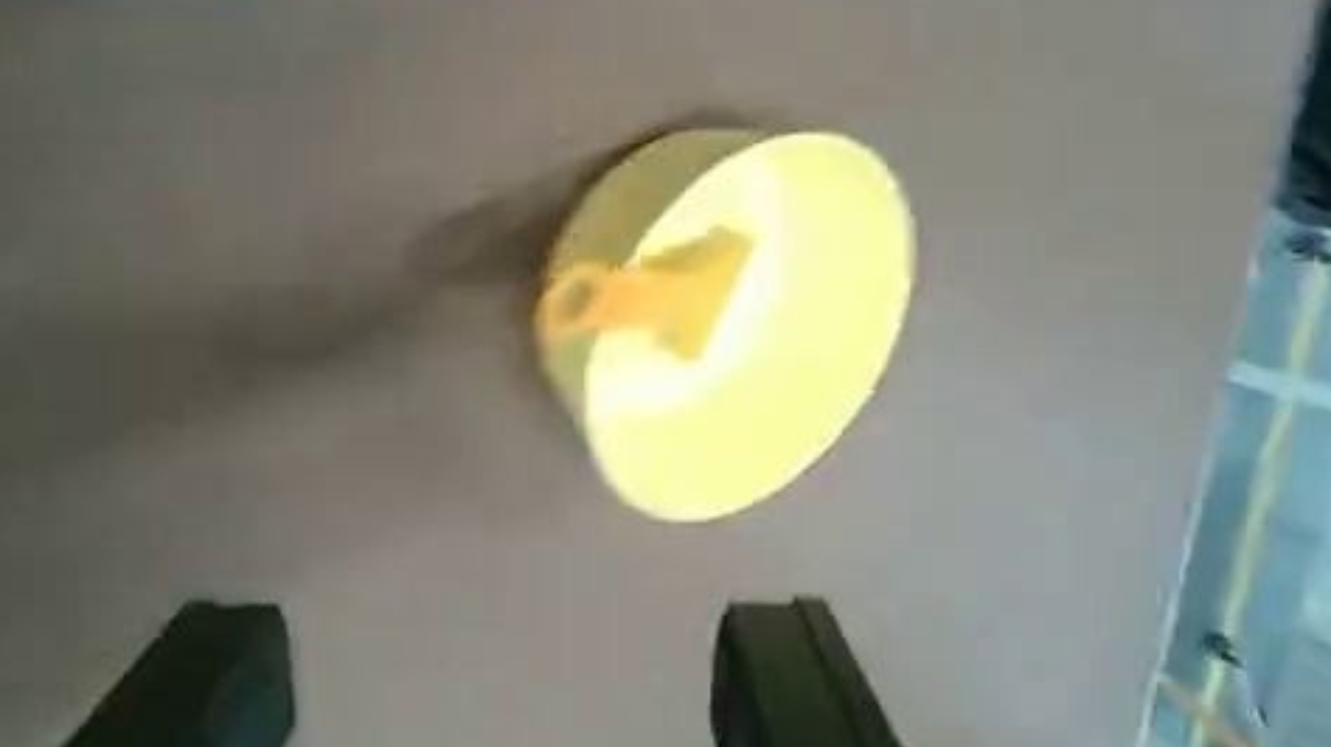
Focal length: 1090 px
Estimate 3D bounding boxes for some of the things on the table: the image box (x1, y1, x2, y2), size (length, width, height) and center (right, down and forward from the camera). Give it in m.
- yellow cup: [536, 129, 915, 522], [0.116, 0.114, 0.045], [0.013, -0.020, 0.326] m

